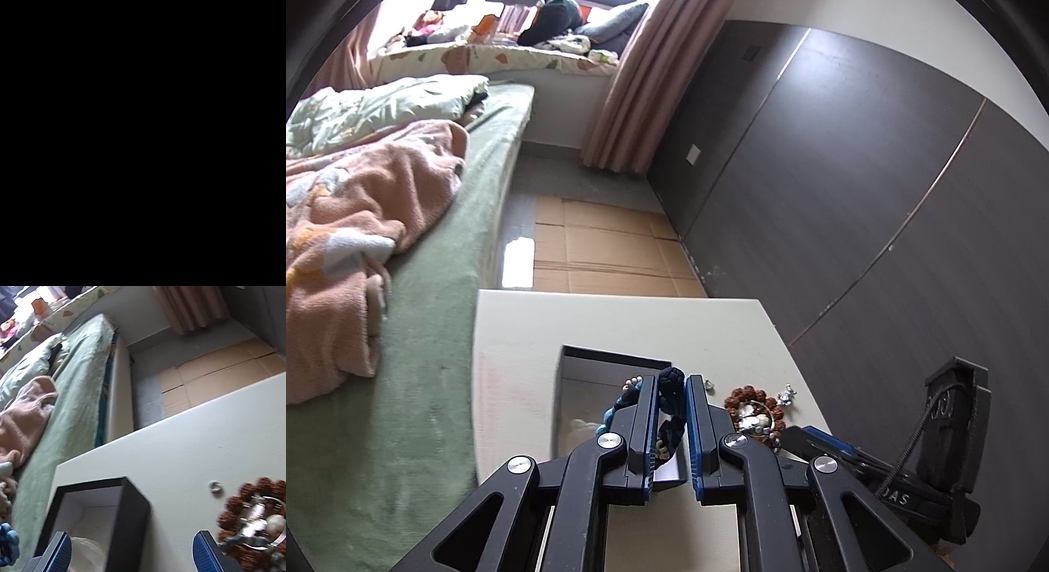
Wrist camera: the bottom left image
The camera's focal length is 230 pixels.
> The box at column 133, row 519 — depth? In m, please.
around 0.216 metres
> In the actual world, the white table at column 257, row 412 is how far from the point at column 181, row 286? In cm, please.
around 139.1 centimetres
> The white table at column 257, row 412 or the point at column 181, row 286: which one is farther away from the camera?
the point at column 181, row 286
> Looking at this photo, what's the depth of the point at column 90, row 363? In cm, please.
around 83.1 centimetres
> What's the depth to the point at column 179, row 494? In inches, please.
around 9.7 inches
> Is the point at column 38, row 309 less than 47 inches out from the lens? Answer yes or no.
no
